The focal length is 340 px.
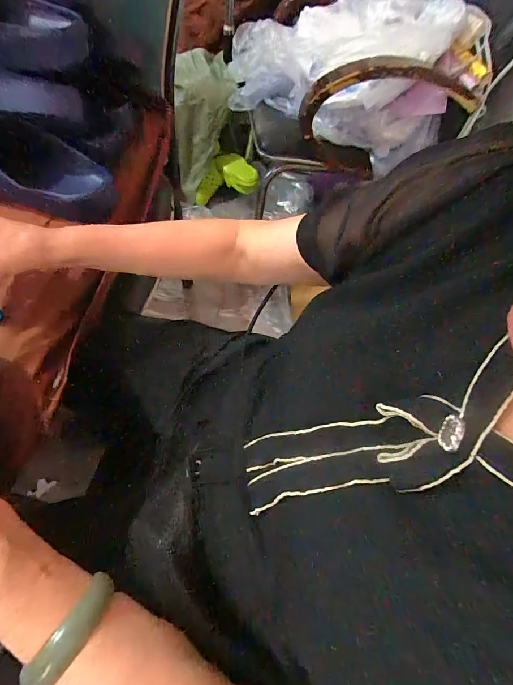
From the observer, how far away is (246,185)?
4.249 feet

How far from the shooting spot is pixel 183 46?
61.93 inches

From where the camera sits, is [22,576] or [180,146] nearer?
[22,576]

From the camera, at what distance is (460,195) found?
22.3 cm

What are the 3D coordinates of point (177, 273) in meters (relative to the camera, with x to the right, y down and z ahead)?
(-0.097, -0.085, 0.402)

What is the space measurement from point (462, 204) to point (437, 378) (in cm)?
11.8

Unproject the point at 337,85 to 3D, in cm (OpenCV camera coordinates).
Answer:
(17.9, -58.0, 74.6)

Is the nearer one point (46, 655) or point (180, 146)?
point (46, 655)

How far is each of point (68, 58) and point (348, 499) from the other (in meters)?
0.601

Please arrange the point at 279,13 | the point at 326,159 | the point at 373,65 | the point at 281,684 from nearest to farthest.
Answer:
the point at 281,684
the point at 373,65
the point at 326,159
the point at 279,13

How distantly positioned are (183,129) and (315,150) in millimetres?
563

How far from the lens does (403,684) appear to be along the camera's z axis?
0.661 feet

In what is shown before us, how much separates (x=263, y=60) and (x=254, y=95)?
8.3 centimetres

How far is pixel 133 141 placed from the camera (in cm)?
59.0

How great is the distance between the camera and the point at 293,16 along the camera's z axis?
41.62 inches

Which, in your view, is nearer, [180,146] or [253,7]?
[180,146]

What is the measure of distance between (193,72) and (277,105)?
0.479 m

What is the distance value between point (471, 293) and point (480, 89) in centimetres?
90.0

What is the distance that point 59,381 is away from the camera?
370mm

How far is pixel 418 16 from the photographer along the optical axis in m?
0.836

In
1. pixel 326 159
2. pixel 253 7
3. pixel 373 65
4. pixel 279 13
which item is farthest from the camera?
pixel 253 7

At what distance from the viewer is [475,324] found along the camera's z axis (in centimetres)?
24.0

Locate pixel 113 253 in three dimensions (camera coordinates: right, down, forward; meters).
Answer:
(-0.158, -0.100, 0.362)
